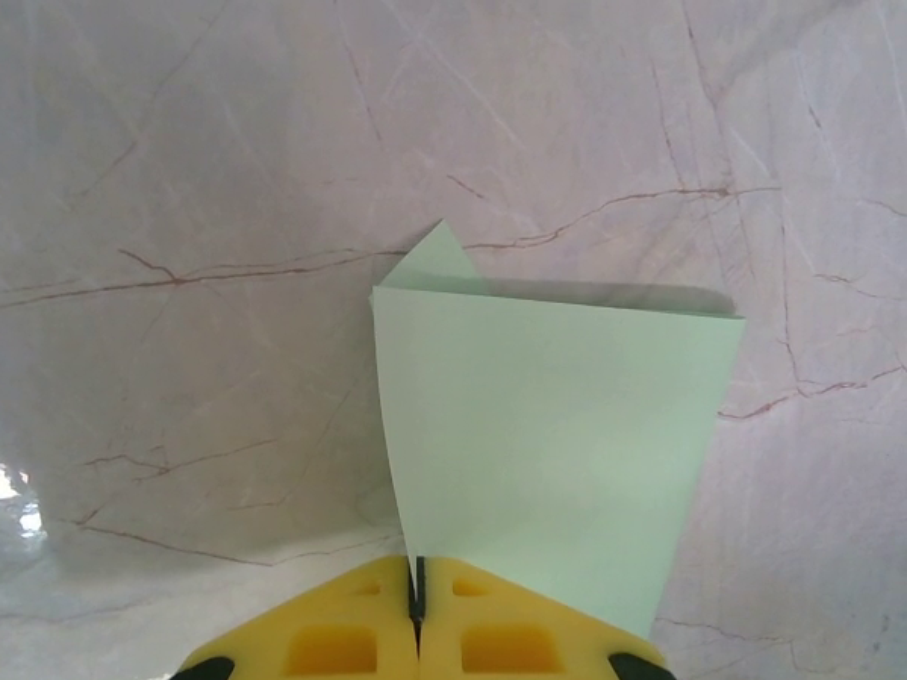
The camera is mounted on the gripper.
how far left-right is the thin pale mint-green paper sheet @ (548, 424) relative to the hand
right: 2.4 cm
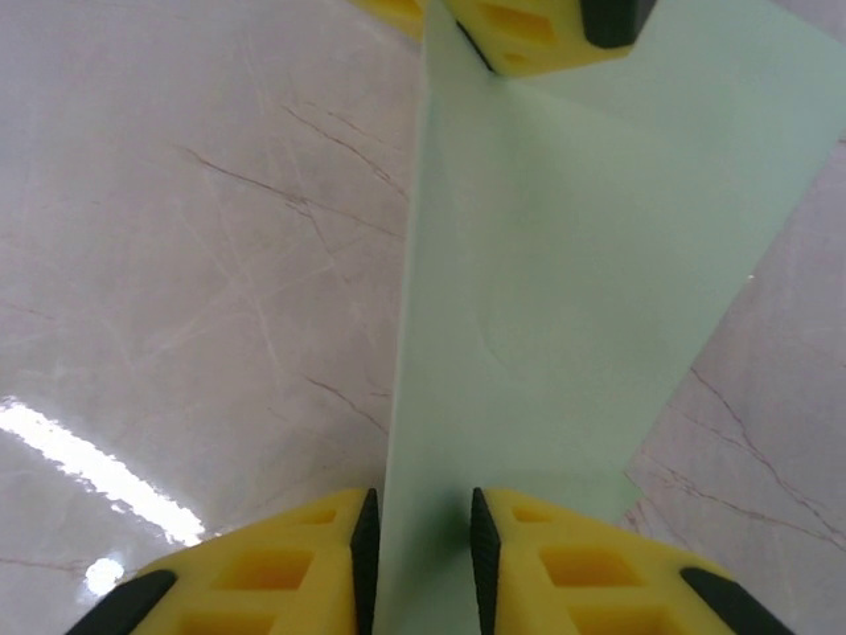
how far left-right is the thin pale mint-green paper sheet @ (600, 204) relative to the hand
right: 3.6 cm
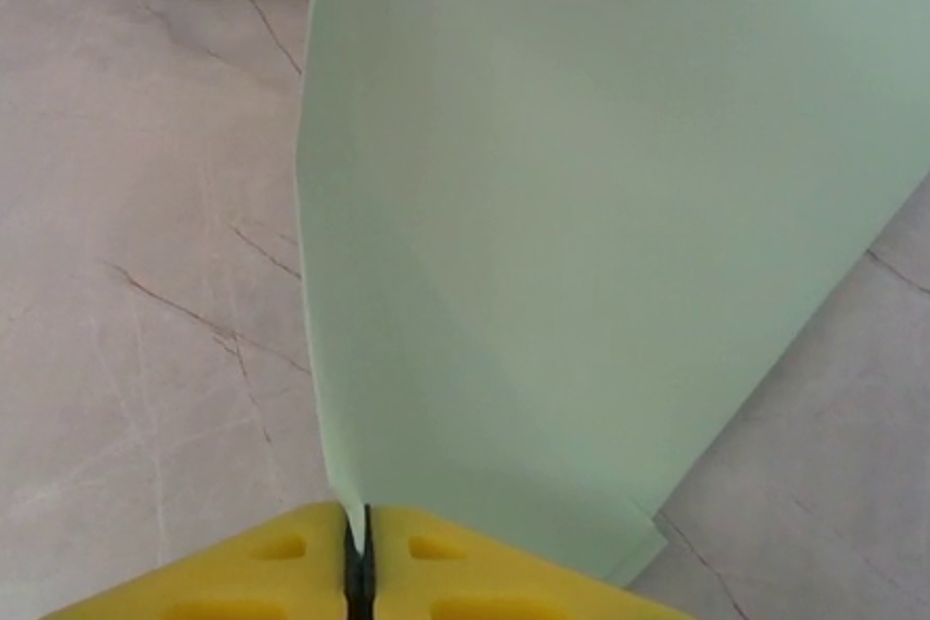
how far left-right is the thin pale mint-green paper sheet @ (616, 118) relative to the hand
right: 4.5 cm
